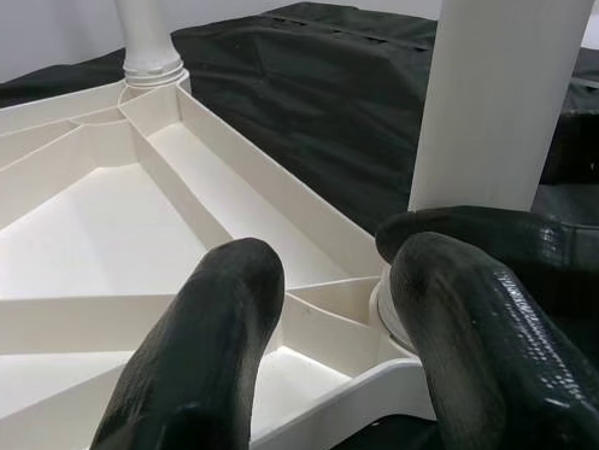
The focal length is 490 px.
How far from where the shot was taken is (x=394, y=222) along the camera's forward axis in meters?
0.161

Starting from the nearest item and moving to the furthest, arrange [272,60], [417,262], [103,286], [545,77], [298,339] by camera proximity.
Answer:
1. [417,262]
2. [545,77]
3. [298,339]
4. [103,286]
5. [272,60]

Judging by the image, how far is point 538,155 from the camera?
0.452 ft

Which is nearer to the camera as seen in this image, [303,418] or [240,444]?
[240,444]

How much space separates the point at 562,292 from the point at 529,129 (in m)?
0.044

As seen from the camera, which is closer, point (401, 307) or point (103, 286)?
point (401, 307)

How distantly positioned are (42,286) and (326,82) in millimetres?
280

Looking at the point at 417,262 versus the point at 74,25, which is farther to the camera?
the point at 74,25

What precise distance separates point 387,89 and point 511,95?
28.7 centimetres

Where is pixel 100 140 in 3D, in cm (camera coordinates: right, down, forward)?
(-12.9, -5.5, 31.9)

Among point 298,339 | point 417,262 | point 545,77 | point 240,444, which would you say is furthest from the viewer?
point 298,339

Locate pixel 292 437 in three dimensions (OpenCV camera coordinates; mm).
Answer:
(-2, 64, 146)

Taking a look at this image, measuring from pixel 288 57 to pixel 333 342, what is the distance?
359 millimetres

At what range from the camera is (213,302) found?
0.071 meters

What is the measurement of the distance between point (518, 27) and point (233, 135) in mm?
202

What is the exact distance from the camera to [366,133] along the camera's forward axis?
13.49 inches

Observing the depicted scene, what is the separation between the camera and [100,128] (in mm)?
319

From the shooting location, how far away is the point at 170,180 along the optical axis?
284 millimetres

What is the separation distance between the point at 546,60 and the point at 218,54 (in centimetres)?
40.7

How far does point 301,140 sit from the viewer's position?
338 mm

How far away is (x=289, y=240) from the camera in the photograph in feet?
0.796

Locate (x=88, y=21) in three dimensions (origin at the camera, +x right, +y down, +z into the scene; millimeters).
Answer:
(-213, -206, 497)

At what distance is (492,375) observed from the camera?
0.061m
